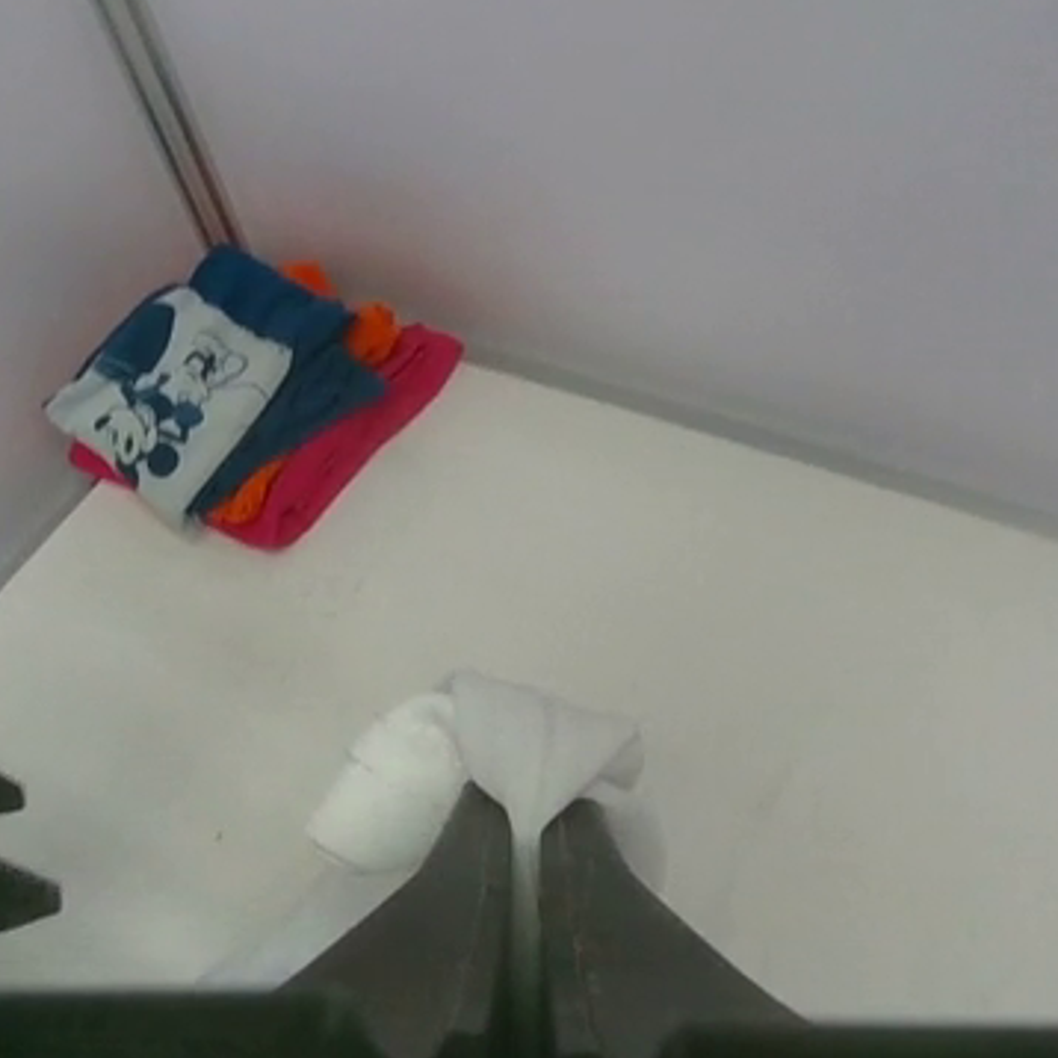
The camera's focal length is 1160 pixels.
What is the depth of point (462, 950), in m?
0.089
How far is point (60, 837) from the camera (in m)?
0.761
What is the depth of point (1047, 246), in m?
0.646
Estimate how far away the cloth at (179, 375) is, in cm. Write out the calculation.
Physical size ≈ 15.0 cm
Edge pixels: (110, 469), (227, 313)
Size in the image = √((227 − 110)² + (469 − 313)²) = 195 px
Distance = focal length × physical size / size in the image = 1160 × 15.0 / 195 = 89.2 cm
